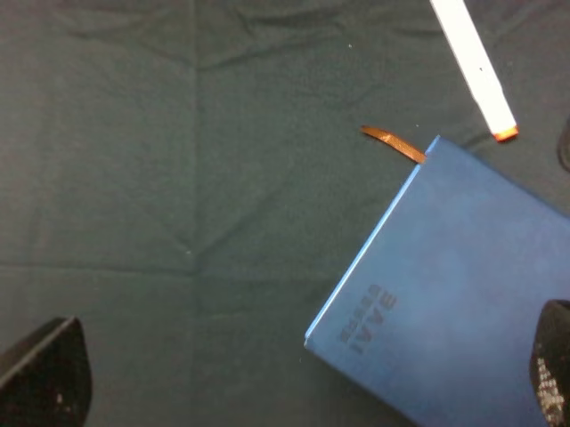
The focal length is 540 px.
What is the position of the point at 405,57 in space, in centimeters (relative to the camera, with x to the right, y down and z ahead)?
(7.6, -10.4, 35.5)

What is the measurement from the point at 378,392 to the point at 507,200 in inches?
5.56

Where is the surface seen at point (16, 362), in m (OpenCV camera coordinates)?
(-0.049, 0.026, 0.099)

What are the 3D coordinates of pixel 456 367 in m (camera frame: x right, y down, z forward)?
(0.100, 0.091, 0.328)

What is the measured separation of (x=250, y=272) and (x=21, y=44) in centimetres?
21.5

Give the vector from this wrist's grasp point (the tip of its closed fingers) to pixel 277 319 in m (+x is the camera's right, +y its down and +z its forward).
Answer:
(-0.012, 0.037, 0.227)

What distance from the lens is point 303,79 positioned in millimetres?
356

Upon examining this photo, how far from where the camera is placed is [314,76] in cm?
35.5

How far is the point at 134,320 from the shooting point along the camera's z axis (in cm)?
35.4

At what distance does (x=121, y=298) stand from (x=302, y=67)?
0.631ft

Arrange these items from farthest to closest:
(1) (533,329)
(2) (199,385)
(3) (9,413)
1. (2) (199,385)
2. (1) (533,329)
3. (3) (9,413)

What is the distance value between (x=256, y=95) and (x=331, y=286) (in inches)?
5.31

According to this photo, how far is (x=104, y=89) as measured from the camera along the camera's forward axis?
35.9 centimetres

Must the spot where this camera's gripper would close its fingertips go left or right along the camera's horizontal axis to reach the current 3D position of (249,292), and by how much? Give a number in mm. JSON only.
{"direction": "left", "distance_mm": 30}

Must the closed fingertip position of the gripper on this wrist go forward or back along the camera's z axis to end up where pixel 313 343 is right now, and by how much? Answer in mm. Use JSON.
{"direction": "forward", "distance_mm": 205}

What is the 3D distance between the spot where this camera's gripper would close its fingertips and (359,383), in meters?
0.22

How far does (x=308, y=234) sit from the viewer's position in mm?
352

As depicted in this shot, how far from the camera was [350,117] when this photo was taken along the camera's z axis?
35.4 cm

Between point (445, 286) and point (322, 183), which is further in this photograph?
point (322, 183)

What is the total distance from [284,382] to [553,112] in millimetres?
246

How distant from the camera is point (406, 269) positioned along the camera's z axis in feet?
1.08

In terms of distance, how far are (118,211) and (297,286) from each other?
0.417 feet

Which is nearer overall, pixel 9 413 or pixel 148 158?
pixel 9 413

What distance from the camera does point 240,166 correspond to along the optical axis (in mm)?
354

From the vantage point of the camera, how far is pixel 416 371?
0.33 m

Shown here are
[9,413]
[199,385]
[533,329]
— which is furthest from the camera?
[199,385]
